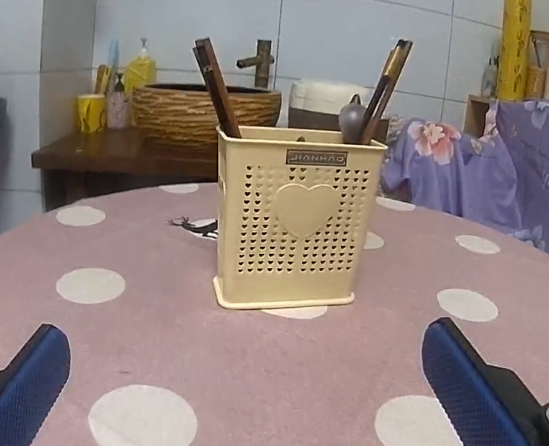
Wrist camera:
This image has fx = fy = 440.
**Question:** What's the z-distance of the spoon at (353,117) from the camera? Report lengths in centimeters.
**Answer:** 40.0 cm

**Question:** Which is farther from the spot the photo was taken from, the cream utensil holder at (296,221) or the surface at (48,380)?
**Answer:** the cream utensil holder at (296,221)

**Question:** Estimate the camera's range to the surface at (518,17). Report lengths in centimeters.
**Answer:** 111.4 cm

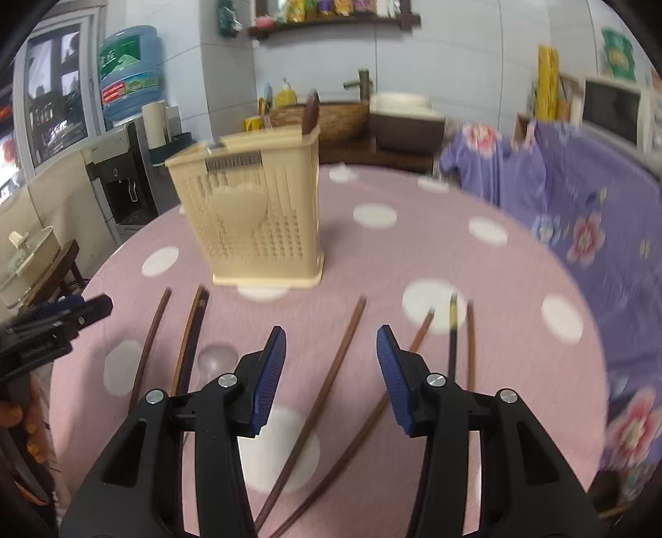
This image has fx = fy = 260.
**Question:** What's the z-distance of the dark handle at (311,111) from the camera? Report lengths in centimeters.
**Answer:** 20.4 cm

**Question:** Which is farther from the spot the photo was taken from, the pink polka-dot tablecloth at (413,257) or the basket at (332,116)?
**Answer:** the basket

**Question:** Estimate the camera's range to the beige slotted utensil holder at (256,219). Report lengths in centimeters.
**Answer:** 22.4 cm

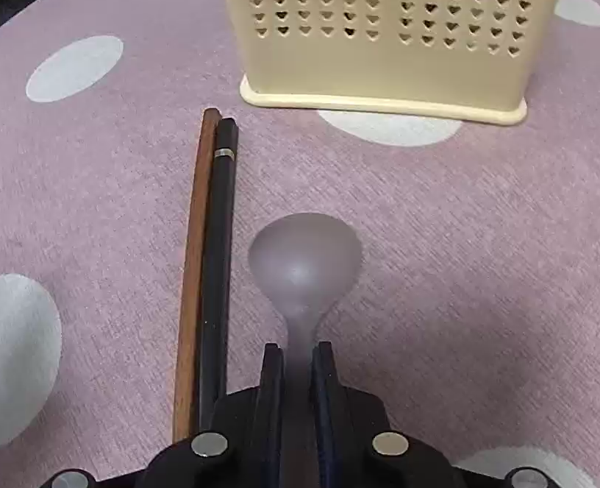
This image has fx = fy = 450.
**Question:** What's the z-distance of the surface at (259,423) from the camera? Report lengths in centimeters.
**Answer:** 9.4 cm

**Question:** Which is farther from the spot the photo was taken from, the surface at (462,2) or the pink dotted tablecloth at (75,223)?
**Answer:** the pink dotted tablecloth at (75,223)

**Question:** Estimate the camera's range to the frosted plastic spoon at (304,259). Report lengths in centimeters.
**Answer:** 14.6 cm

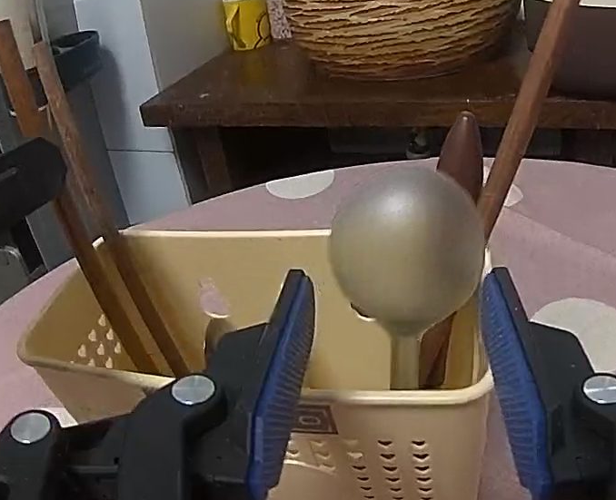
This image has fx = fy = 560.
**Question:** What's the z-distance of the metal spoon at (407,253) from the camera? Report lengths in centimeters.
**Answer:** 13.0 cm

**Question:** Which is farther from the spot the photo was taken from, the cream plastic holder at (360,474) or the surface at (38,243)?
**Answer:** the surface at (38,243)

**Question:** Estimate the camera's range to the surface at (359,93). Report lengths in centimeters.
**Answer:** 73.8 cm

